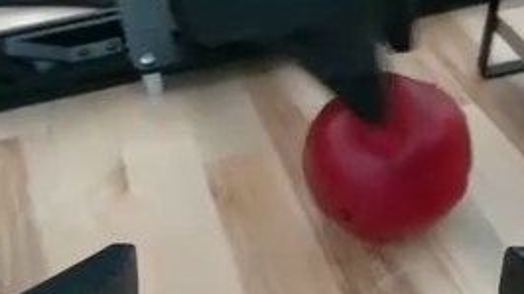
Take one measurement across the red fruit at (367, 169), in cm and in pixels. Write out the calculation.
Actual size ≈ 8.0 cm
Opposite edges: (313, 197), (467, 120)
Size in the image = sqrt((467 - 313)^2 + (197 - 120)^2) = 172 px
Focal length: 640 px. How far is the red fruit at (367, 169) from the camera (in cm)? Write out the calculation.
Depth = focal length * actual size / size in the image = 640 * 8.0 / 172 = 29.8 cm
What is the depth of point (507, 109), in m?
0.392
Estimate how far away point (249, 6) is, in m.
0.177
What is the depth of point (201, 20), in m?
0.183
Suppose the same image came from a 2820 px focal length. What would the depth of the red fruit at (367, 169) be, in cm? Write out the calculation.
Depth = focal length * actual size / size in the image = 2820 * 8.0 / 172 = 131.2 cm
